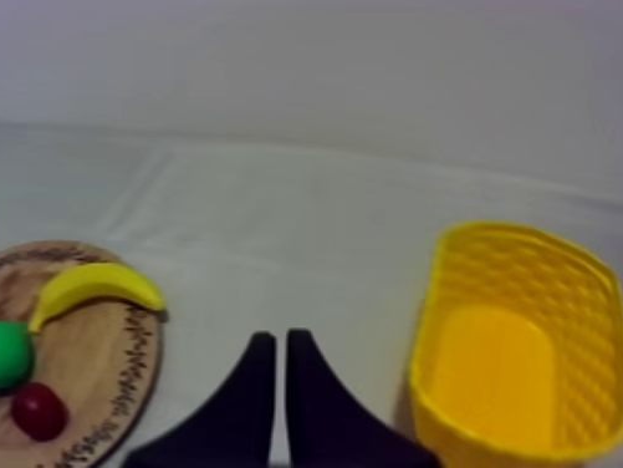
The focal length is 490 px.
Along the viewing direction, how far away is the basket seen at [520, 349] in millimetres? 432
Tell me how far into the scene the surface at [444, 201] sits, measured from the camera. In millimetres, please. 586
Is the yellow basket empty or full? Empty
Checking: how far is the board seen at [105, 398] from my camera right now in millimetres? 370
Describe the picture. A dark two-fingered gripper is over a white surface, with a round board holding a yellow banana, a green item and a dark red item on the left, and a yellow basket on the right.
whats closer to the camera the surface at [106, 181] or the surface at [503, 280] surface at [503, 280]
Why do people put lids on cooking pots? A lid traps heat and steam, so food cooks faster.
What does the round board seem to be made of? Wood
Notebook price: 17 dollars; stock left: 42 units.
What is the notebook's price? 17 dollars
